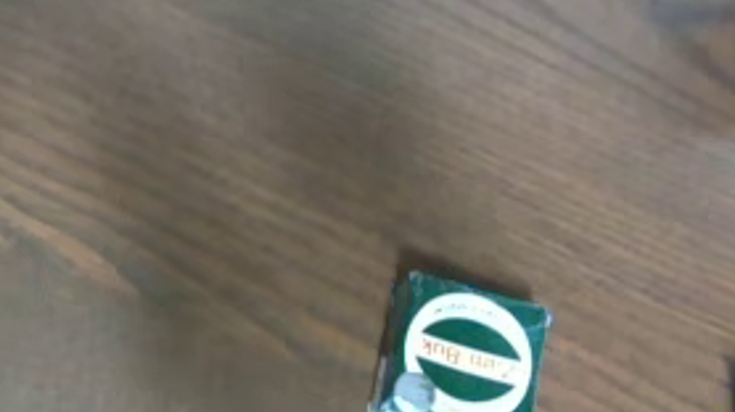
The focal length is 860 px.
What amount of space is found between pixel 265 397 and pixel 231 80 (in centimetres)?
15.3

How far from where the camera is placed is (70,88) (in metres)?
0.39

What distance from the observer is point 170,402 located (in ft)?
1.15

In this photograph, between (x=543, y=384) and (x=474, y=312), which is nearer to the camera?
(x=474, y=312)

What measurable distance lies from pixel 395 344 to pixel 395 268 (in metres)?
0.04

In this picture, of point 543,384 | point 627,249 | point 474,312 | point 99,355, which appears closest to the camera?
point 99,355

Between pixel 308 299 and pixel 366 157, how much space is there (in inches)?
3.06

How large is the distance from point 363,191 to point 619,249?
12.7cm

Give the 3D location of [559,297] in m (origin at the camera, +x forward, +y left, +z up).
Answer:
(0.421, -0.087, -0.043)

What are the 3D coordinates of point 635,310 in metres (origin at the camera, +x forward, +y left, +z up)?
(0.429, -0.123, -0.050)

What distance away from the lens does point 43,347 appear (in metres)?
0.34

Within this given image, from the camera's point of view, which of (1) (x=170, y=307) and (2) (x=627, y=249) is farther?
(2) (x=627, y=249)

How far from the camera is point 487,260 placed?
41.7 cm

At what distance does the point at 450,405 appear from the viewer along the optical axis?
0.36 m

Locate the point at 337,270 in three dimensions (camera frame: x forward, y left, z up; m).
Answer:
(0.393, 0.015, -0.030)

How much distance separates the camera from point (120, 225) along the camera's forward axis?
1.220 feet

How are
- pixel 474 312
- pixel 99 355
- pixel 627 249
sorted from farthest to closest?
1. pixel 627 249
2. pixel 474 312
3. pixel 99 355

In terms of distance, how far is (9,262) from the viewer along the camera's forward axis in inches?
13.83

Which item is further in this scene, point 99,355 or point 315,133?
point 315,133

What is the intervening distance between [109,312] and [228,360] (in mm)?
56

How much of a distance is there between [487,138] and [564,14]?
0.292 feet

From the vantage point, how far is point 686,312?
0.44m

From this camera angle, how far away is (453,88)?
0.45m
